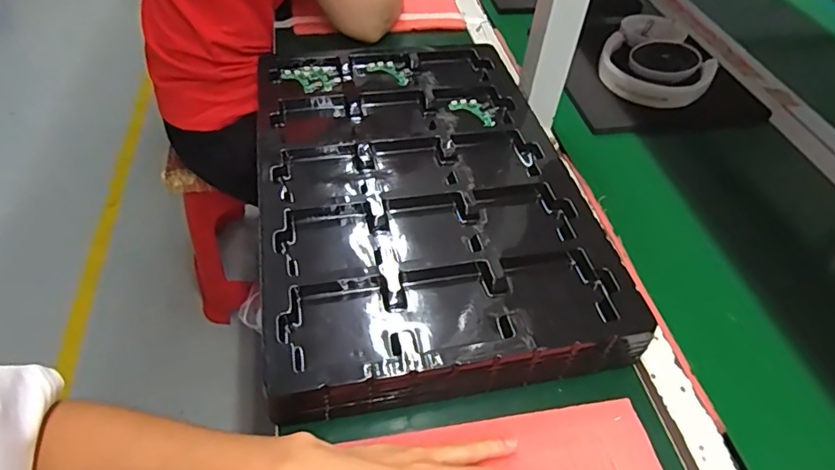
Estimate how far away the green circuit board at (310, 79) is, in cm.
64.9
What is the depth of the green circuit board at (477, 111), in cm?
62.4
